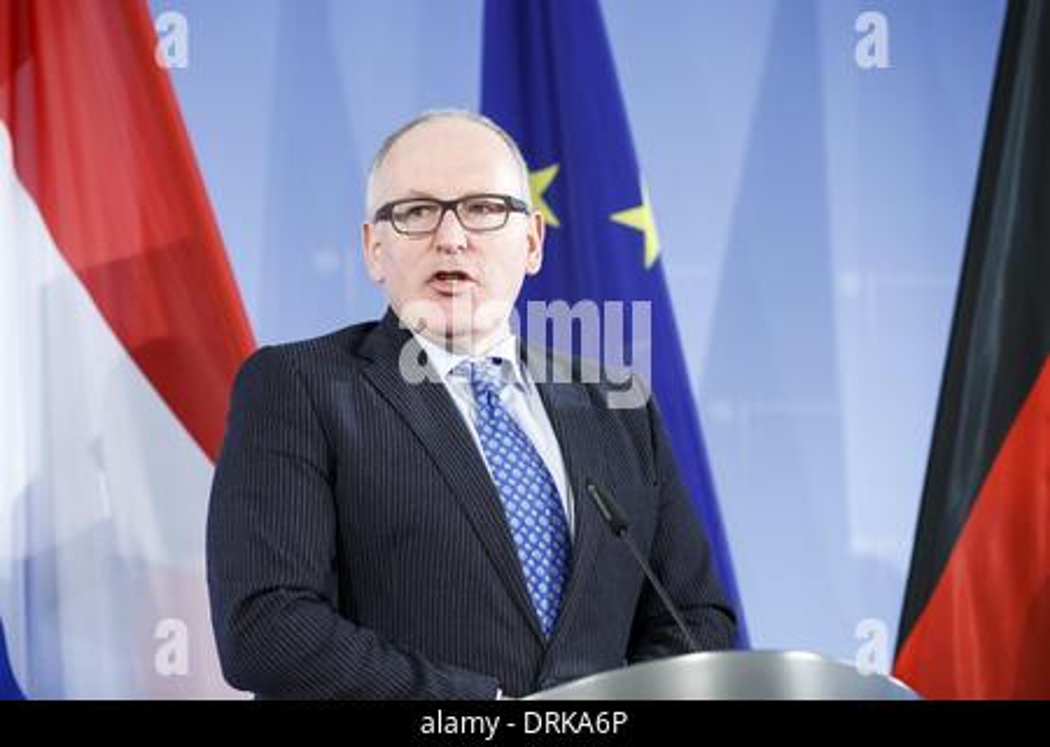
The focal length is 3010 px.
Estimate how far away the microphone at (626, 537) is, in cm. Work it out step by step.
Edges: (591, 482), (698, 651)
Actual span across the view ≈ 16.4 cm
Apparent span = √((698 - 591)² + (651 - 482)²) = 200 px
Distance = focal length · actual span / apparent span = 3010 · 16.4 / 200 = 246.8 cm
